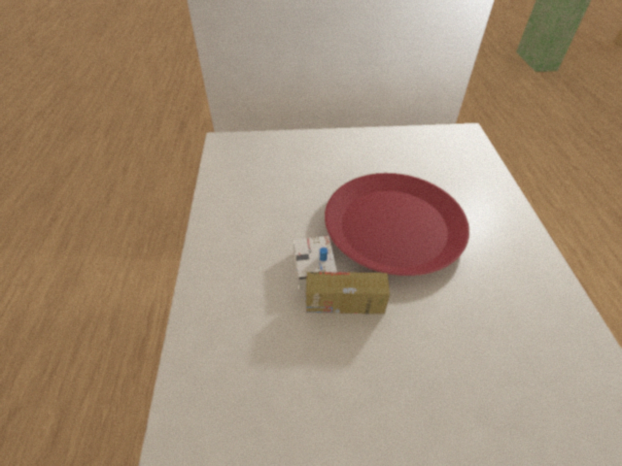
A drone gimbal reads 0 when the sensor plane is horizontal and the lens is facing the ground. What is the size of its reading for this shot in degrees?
42
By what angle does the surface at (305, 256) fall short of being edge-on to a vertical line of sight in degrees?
90
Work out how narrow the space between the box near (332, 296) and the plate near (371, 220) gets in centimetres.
1.8
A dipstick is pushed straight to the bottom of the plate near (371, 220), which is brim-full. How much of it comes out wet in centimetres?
1.9
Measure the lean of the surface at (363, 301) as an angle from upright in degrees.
0
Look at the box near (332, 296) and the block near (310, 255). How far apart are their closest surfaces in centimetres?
0.5
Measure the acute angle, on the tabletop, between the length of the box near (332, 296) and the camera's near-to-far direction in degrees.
89
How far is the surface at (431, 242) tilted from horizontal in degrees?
0
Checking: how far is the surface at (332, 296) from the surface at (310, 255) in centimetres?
8.4
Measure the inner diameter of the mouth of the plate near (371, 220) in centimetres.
22.6
